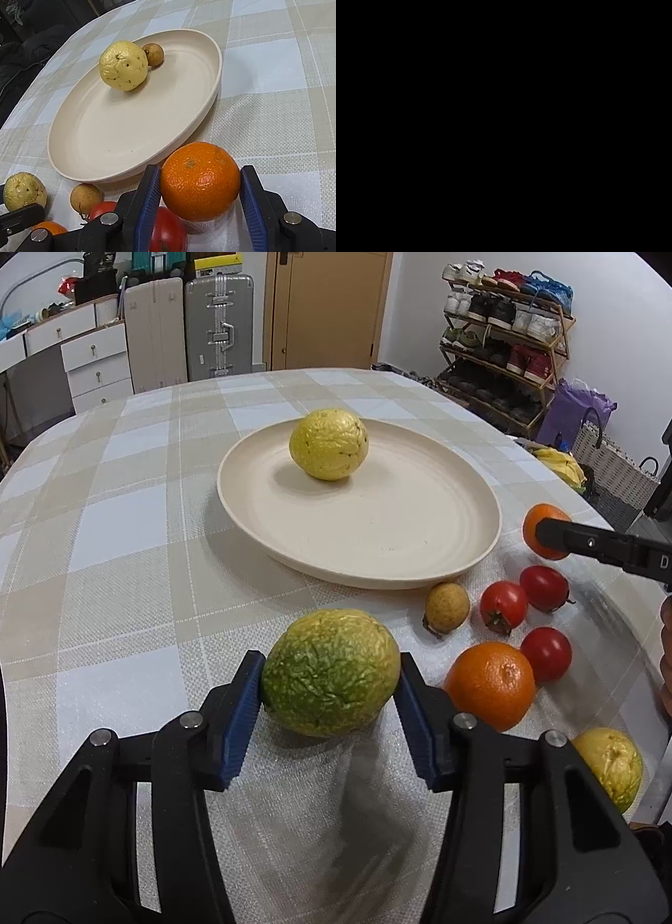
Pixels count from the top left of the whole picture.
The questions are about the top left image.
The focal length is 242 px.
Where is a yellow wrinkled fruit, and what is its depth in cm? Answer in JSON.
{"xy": [123, 67], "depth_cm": 22.5}
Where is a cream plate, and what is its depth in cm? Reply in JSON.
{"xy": [117, 133], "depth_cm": 21.8}
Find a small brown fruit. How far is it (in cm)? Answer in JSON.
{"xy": [154, 55], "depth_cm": 26.2}
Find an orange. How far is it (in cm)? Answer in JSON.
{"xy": [200, 187], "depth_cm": 10.2}
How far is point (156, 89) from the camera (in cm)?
24.1
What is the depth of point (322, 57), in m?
0.196
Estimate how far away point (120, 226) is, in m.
0.073
